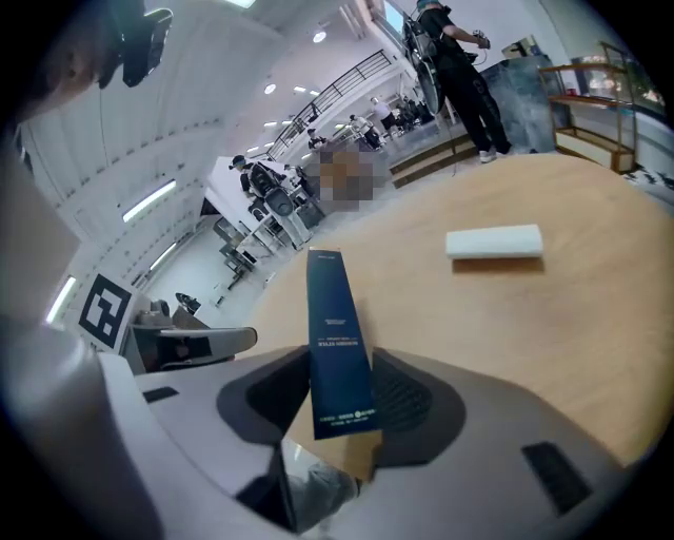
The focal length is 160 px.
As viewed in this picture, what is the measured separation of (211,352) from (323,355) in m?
0.12

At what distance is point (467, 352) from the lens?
4.22 inches

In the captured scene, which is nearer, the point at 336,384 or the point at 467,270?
the point at 336,384

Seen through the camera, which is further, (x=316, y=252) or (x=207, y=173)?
(x=207, y=173)

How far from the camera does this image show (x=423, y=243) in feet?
0.75

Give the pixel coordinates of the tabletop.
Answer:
(590,317)

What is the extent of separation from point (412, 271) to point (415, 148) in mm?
2589

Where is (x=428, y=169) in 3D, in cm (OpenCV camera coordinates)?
(95.6, -112.9, 146.4)

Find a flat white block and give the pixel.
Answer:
(494,244)

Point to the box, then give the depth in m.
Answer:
[337,349], 0.102 m

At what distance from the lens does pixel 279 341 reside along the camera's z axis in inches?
11.60

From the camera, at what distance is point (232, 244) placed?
430.4cm

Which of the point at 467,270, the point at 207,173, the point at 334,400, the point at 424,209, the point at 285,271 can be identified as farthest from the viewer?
the point at 207,173

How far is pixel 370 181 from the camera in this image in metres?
2.23

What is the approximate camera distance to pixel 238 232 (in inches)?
170.65

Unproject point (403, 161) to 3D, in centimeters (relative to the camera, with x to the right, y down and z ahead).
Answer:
(79.7, -140.4, 173.9)

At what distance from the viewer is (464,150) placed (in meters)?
1.18

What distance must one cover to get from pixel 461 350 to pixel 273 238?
169.26 inches

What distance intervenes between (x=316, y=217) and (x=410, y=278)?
3.08 meters

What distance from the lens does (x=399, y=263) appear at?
23.3 cm
